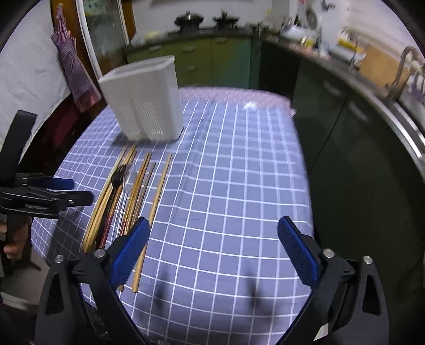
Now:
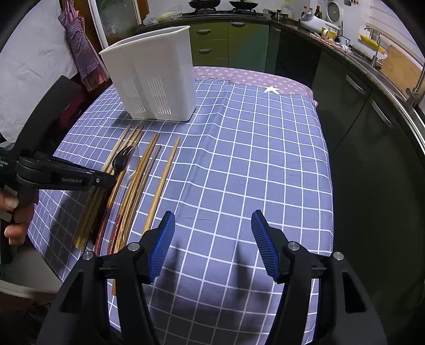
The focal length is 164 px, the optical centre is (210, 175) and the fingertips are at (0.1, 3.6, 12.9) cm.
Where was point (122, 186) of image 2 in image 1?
[123, 197]
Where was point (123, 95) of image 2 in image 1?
[120, 119]
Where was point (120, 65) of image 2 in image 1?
[117, 93]
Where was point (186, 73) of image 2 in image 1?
[174, 97]
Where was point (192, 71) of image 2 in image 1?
[178, 94]
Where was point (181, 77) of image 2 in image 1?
[170, 103]
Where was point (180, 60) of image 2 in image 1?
[168, 87]
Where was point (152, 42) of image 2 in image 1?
[144, 75]
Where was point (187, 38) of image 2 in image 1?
[173, 68]
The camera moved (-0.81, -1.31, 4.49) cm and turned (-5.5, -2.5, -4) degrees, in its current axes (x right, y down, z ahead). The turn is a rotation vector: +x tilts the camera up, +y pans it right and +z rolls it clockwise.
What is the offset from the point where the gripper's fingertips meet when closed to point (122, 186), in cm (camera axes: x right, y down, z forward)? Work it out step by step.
In image 1: (123, 197)
Lens distortion: too large to triangulate
Depth ~ 21.9 cm
Right of the camera ~ -13.3 cm
Down from the camera ~ 1.7 cm
From the fingertips = (right, down, depth) - fingertips = (-13.3, 1.7, 21.9) - (0.1, 3.6, 12.9) = (-13.4, -1.9, 9.0) cm
Between the fingers? no
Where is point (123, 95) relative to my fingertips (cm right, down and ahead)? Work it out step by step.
In image 1: (120, 119)
Lens distortion: too large to triangulate
Depth ~ 24.2 cm
Right of the camera ~ -16.0 cm
Down from the camera ~ -14.5 cm
From the fingertips = (right, down, depth) - fingertips = (-16.0, -14.5, 24.2) - (0.1, 3.6, 12.9) = (-16.1, -18.1, 11.3) cm
Between the fingers? no
